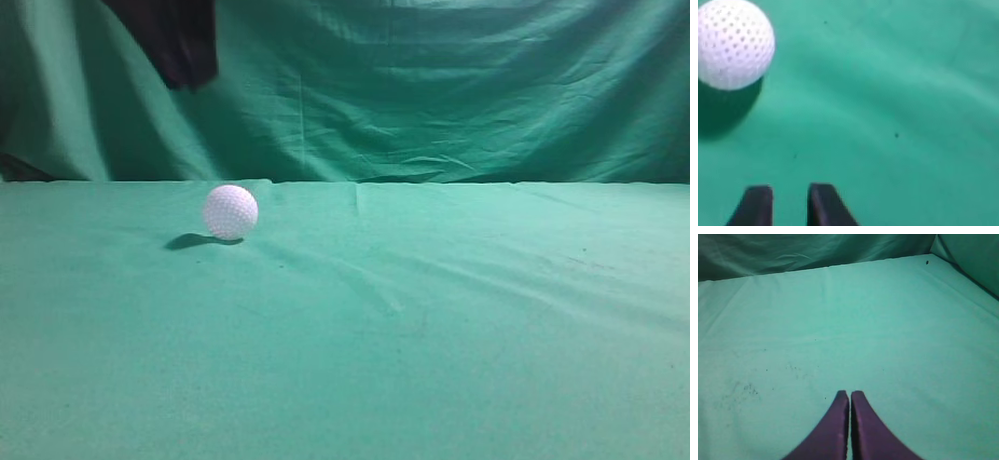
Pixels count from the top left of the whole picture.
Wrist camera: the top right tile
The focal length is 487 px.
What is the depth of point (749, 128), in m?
0.233
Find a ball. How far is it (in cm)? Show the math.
Position in the image: (728, 43)
Edge pixels: (708, 1), (749, 84)
Span in the image = √((749 - 708)² + (84 - 1)²) = 93 px
Physical span ≈ 3.9 cm
Distance from the camera = focal length · physical span / span in the image = 487 · 3.9 / 93 = 20.4 cm
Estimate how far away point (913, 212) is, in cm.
23.1
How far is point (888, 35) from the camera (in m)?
0.236
